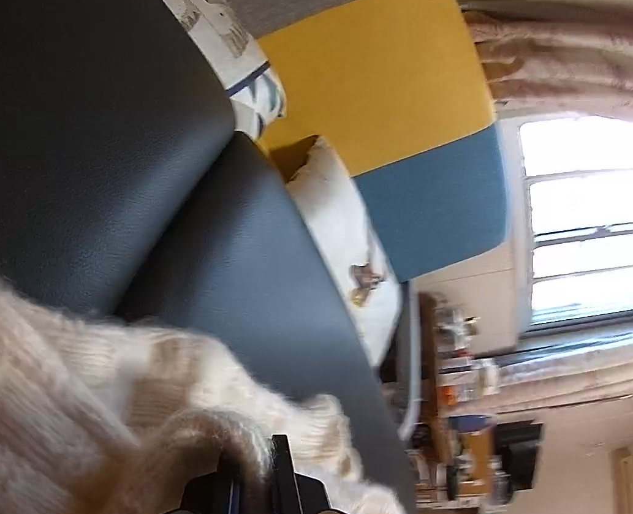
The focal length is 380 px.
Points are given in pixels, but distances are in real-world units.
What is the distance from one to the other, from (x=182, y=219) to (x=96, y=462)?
14.9 cm

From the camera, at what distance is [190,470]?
95 mm

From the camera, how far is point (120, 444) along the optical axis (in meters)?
0.099

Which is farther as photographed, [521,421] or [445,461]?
[521,421]

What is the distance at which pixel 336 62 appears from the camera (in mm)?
709

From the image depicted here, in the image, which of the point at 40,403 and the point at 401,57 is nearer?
the point at 40,403

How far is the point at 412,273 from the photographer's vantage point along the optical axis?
1.067 m

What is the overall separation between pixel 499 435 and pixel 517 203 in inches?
66.33

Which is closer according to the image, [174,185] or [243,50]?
[174,185]

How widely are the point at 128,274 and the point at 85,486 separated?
0.102 m

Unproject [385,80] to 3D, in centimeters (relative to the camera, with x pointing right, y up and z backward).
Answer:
(15.7, 38.2, -73.6)

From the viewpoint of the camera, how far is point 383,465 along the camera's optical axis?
1.591 ft

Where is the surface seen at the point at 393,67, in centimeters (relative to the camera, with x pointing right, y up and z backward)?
(17.4, 40.9, -71.9)

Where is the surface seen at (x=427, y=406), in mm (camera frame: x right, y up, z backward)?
(399, -491, -1189)

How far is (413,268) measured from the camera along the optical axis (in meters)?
1.056

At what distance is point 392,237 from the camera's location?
97.8 centimetres

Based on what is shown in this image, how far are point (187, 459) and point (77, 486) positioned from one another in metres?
0.040

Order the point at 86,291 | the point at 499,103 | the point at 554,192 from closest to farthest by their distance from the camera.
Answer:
the point at 86,291
the point at 499,103
the point at 554,192

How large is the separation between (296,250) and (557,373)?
1669 mm

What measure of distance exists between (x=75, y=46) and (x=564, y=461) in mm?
3125

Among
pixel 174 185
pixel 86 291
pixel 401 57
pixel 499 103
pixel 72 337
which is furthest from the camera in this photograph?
pixel 499 103

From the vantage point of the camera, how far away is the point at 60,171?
0.138m

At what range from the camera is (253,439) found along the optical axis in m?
0.098
